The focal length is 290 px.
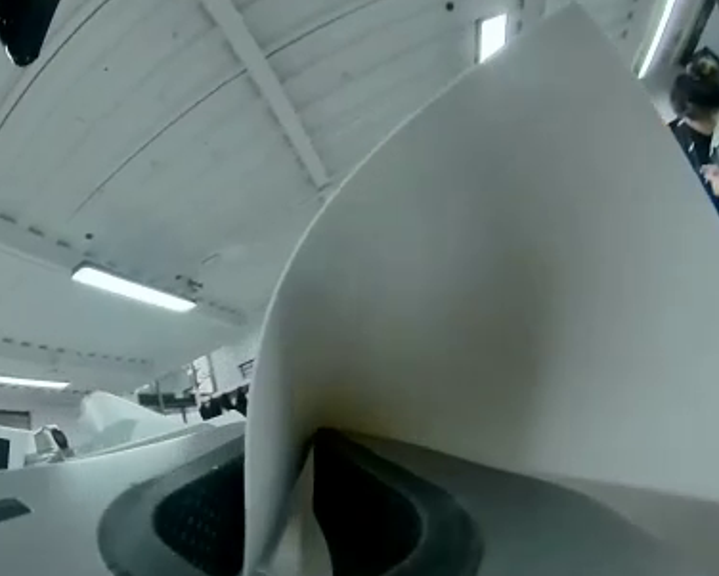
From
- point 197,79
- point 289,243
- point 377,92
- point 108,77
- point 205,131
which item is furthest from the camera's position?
point 289,243

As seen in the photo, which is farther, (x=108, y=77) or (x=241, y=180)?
(x=241, y=180)

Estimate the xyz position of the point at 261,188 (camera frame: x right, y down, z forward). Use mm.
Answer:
(-761, -798, 2107)

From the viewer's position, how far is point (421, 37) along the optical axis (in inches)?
62.30

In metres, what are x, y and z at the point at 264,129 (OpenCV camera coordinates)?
(-0.590, -1.059, 1.675)

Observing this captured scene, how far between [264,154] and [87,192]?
126.2 centimetres

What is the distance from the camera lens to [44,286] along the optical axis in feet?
5.087

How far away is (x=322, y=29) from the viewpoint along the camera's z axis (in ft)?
4.204

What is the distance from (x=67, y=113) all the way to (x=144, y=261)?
1.439 metres

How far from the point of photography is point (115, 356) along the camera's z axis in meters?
3.056

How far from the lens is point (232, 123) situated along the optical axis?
151.6 cm

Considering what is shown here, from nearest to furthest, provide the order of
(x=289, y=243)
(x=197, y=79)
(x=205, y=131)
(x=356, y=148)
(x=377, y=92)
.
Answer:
(x=197, y=79) < (x=205, y=131) < (x=377, y=92) < (x=356, y=148) < (x=289, y=243)

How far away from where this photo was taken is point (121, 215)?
1574mm

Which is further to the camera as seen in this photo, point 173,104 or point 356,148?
point 356,148

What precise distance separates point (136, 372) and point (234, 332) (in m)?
1.815

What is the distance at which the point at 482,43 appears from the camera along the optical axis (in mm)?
1345

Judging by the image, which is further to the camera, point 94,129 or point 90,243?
point 90,243

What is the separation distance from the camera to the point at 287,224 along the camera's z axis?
2.650 m

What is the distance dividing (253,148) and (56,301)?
234.7 cm

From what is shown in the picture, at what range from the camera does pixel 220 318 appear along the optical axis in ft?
11.073

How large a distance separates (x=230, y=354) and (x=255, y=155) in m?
4.304

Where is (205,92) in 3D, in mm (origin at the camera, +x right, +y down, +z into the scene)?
(-815, -1111, 1262)

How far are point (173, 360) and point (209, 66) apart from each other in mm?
4345
